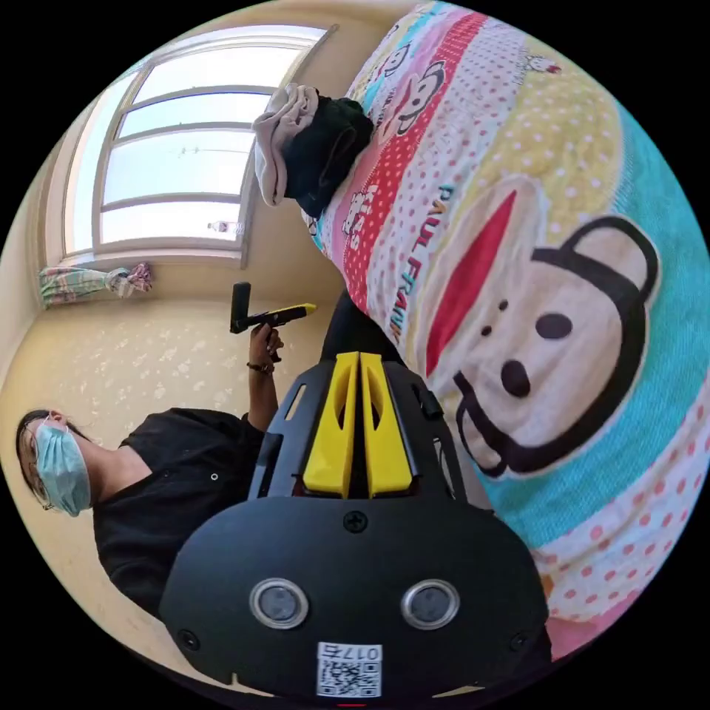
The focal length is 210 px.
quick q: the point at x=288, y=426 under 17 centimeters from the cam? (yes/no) Yes
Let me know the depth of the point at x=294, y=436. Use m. 0.072
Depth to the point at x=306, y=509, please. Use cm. 4.6
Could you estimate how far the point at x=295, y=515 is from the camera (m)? 0.045
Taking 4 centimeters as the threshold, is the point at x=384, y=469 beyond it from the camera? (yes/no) Yes
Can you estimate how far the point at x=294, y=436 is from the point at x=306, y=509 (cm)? 2.9
